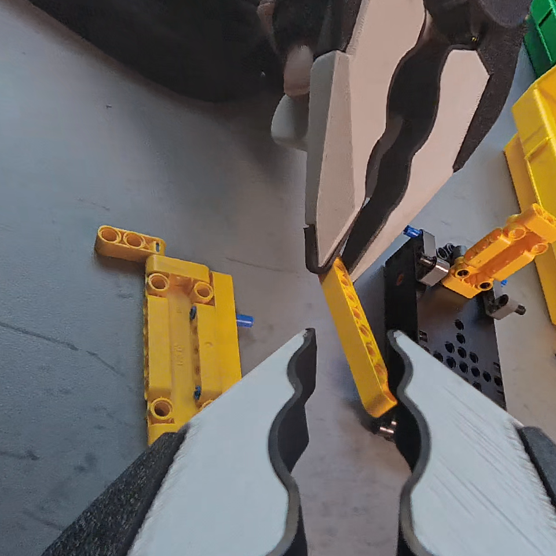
[request] i need the depth for point (x=482, y=62)
Answer in a sentence.
[reply] Point (x=482, y=62) has a depth from the camera of 191 millimeters.
[request] Looking at this photo, what's the depth of the flat yellow assembly at (x=185, y=339)? Answer in a sentence.
[reply] The depth of the flat yellow assembly at (x=185, y=339) is 179 millimeters.
[request] What's the distance to point (x=447, y=379) from the camera position? Answer in a sentence.
[reply] Measured from the camera, point (x=447, y=379) is 103 millimeters away.
